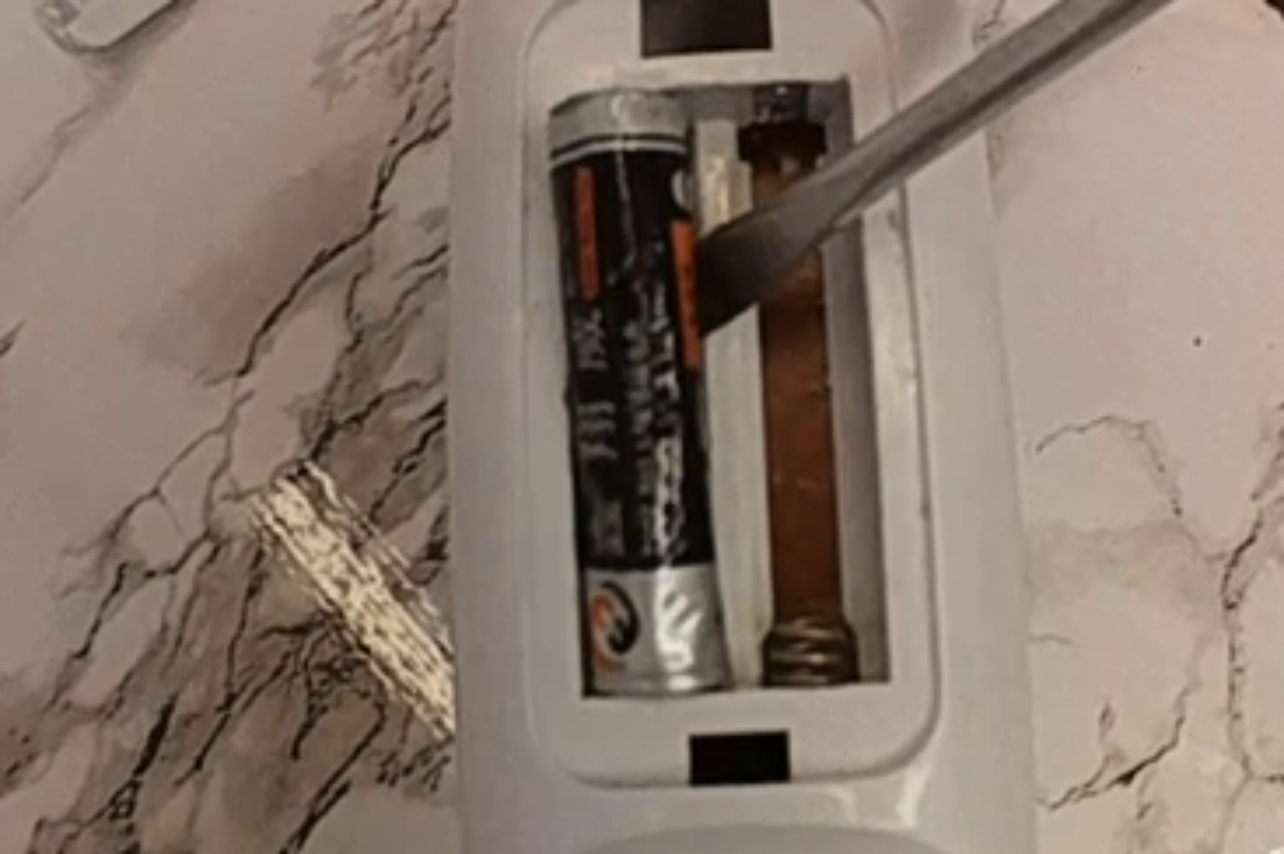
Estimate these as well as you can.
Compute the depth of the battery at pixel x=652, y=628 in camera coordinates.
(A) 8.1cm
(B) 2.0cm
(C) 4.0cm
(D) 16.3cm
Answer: A
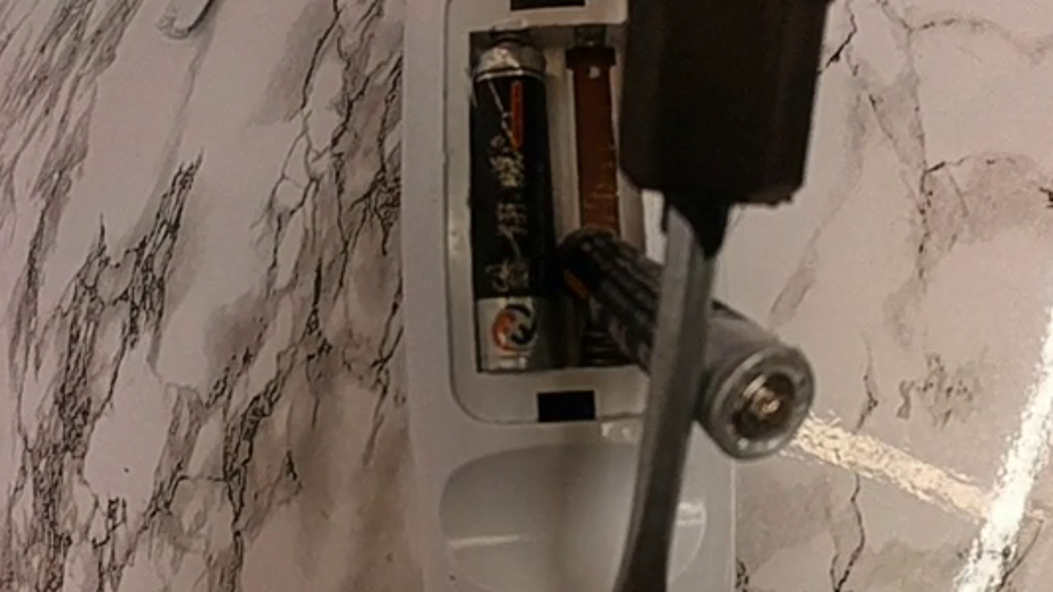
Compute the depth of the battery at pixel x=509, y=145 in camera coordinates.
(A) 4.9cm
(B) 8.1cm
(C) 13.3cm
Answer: B
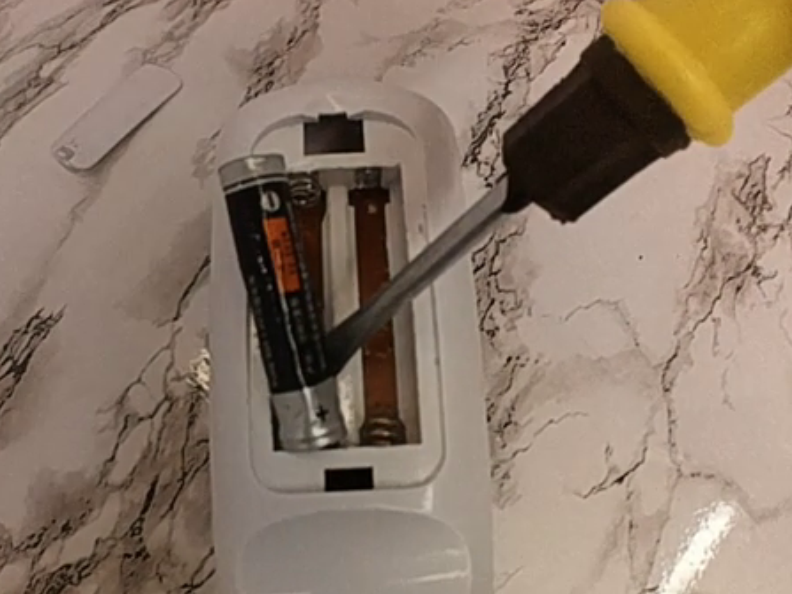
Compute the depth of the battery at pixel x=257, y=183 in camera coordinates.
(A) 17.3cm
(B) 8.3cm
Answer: B
